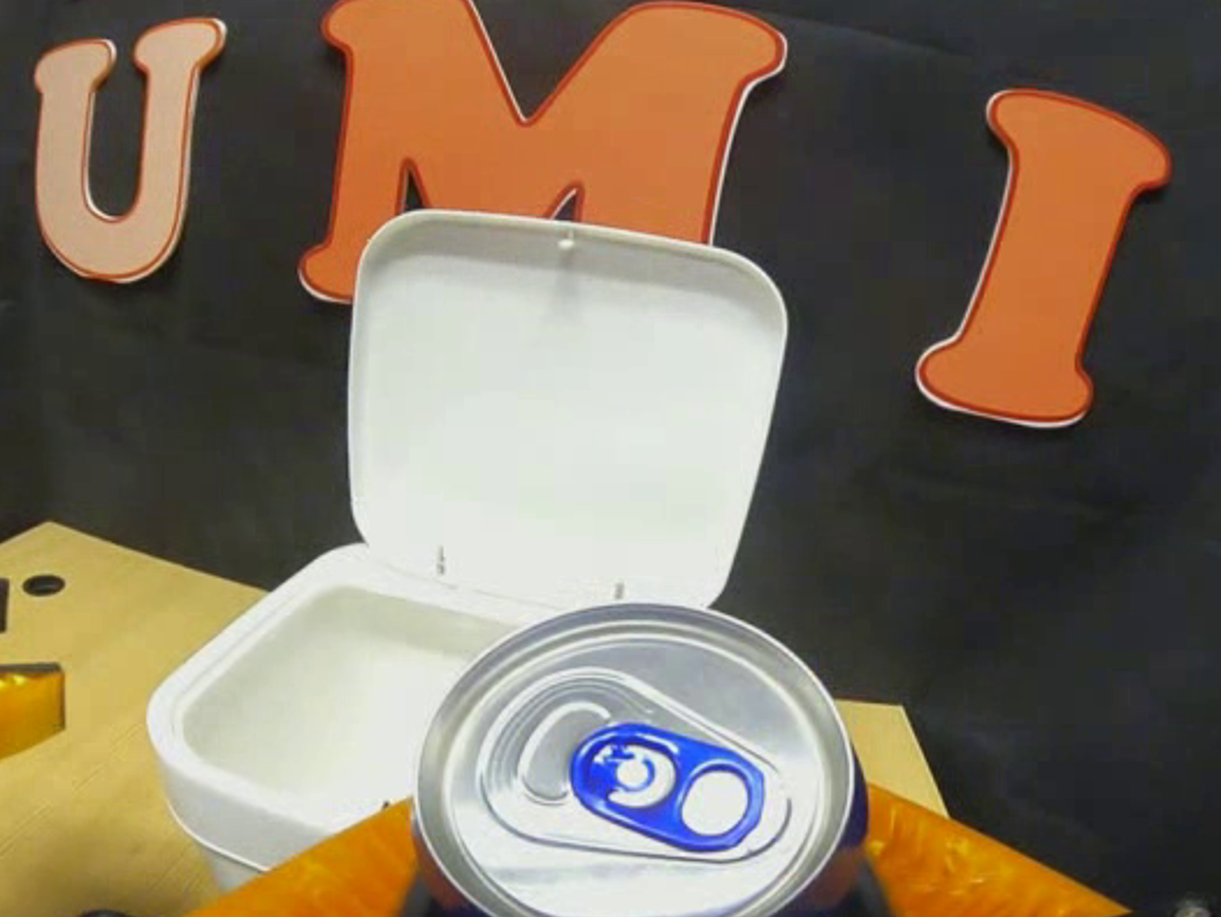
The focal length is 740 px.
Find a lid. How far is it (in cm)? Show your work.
Pixel: (562, 344)
Edges: (348, 378), (762, 447)
Span in pixels = sqrt((762 - 348)^2 + (447 - 378)^2) = 420 px
Real span ≈ 18.0 cm
Distance = focal length * real span / span in pixels = 740 * 18.0 / 420 = 31.7 cm
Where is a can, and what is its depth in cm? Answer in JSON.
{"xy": [634, 778], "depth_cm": 9.2}
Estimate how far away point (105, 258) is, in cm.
53.5
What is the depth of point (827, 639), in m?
0.624
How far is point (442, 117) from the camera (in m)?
0.450
